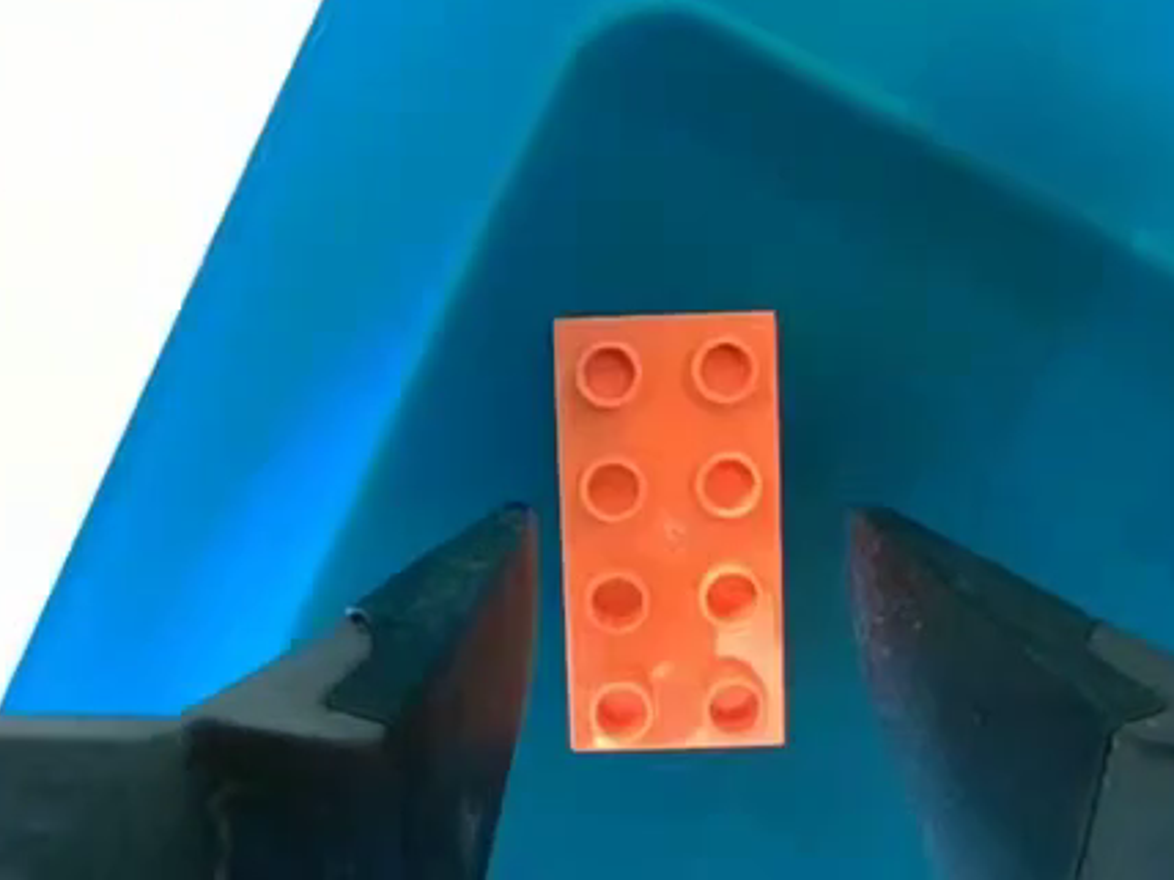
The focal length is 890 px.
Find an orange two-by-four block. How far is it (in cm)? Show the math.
Location: (665, 387)
Opposite edges: (664, 315), (677, 748)
Apparent span = sqrt((677 - 664)**2 + (748 - 315)**2) = 433 px
Actual span ~ 5.7 cm
Distance = focal length * actual span / apparent span = 890 * 5.7 / 433 = 11.7 cm
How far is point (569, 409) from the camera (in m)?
0.117
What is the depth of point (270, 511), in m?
0.149
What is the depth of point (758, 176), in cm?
14.4
